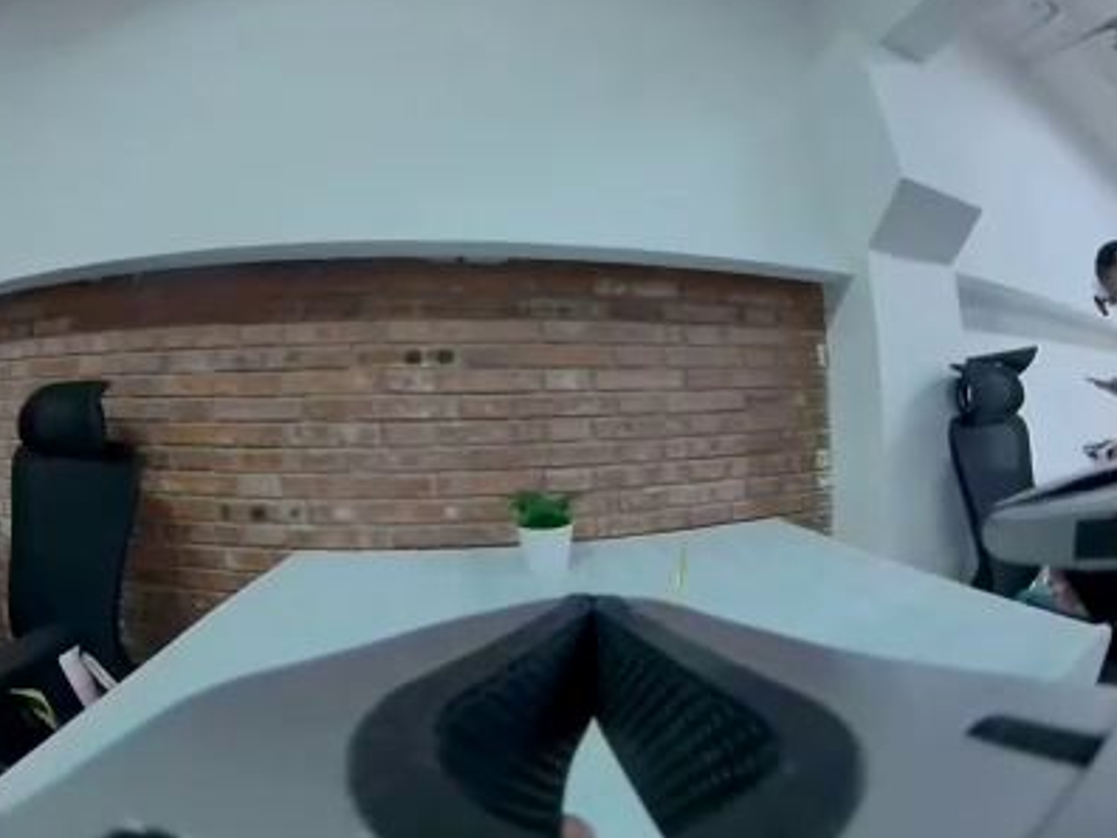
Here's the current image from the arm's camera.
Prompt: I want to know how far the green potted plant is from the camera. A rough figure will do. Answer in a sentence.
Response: The distance between the lens and the green potted plant is 77 centimetres.

